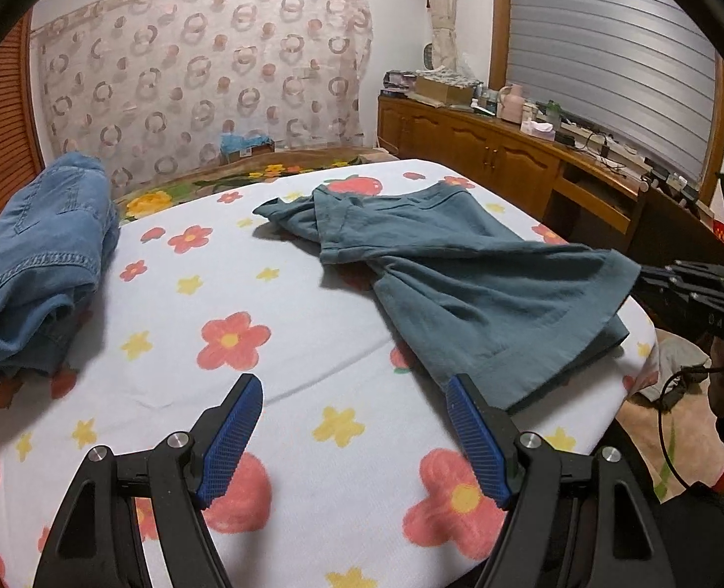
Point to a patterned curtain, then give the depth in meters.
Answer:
[203, 79], 1.407 meters

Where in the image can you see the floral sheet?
(273, 406)

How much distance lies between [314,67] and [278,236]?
80.37 inches

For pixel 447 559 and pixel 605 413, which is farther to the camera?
pixel 605 413

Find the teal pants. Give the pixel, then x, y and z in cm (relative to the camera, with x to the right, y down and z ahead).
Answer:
(466, 267), at (8.2, -2.1, 23.0)

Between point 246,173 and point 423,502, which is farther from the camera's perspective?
point 246,173

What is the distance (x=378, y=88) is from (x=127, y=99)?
1.787 metres

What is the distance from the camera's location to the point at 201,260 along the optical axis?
10.15 inches

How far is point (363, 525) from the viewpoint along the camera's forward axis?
0.369 ft

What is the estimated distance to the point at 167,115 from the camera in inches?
56.22

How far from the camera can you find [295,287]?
9.20 inches

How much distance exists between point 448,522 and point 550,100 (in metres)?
1.828

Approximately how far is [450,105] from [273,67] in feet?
3.819

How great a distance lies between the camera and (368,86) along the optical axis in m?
1.892

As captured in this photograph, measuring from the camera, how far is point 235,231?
0.972 feet

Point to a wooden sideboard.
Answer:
[510, 153]

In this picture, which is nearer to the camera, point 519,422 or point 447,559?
point 447,559

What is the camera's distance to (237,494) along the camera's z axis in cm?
11.8

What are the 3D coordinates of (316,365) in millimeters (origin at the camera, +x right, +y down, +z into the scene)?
(-27, 43, 181)

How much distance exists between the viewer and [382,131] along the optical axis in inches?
81.67

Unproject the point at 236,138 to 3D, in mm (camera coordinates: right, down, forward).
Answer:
(-811, -1028, 1710)
